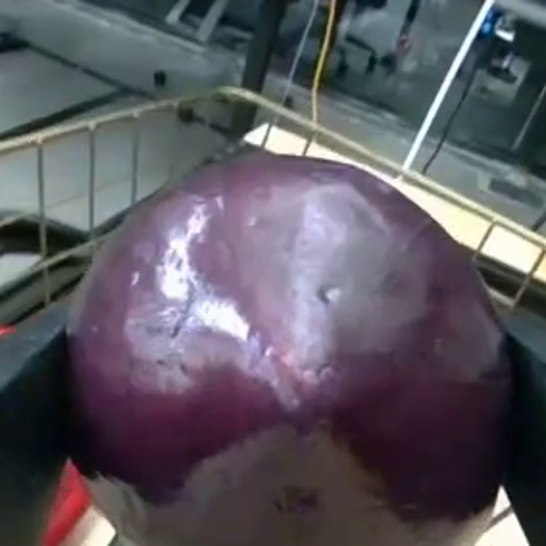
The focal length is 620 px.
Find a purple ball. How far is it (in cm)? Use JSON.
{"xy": [287, 343], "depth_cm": 7.1}
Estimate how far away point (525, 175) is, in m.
2.887
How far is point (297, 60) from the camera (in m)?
2.552
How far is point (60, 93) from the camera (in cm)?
257.9
